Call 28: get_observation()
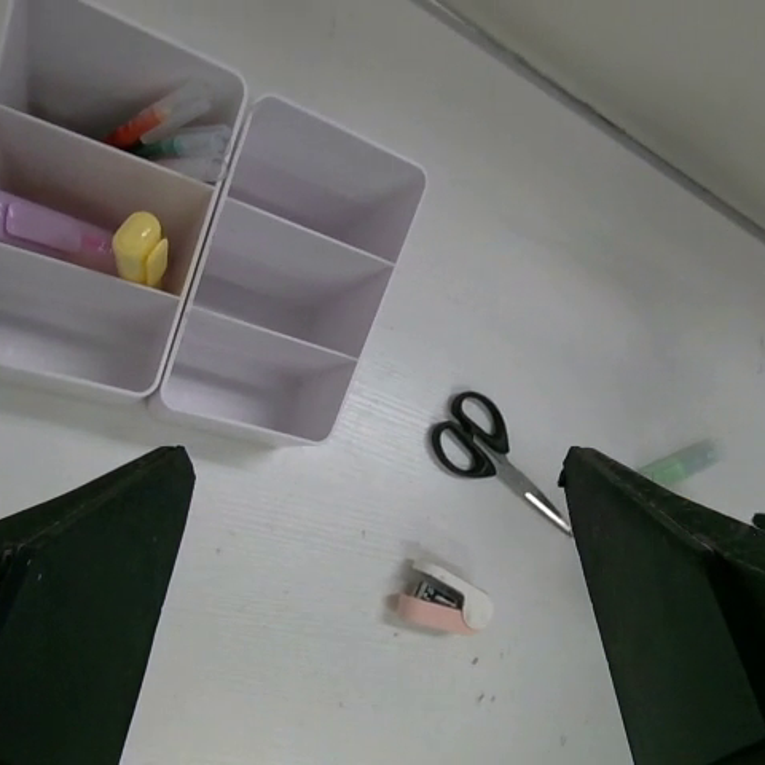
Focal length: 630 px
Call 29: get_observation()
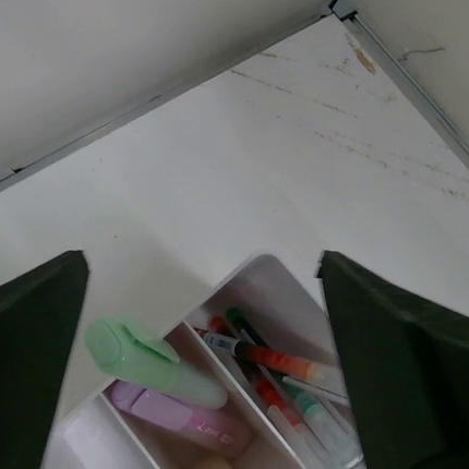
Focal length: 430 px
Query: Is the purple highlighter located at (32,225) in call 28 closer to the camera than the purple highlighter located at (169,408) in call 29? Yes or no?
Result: No
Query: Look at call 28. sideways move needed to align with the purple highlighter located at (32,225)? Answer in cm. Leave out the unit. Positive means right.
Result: -15.9
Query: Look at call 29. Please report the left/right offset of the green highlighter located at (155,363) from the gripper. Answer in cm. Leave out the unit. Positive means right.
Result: -1.9
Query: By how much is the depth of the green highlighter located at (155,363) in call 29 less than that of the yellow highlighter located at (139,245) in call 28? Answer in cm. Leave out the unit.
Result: 10.2
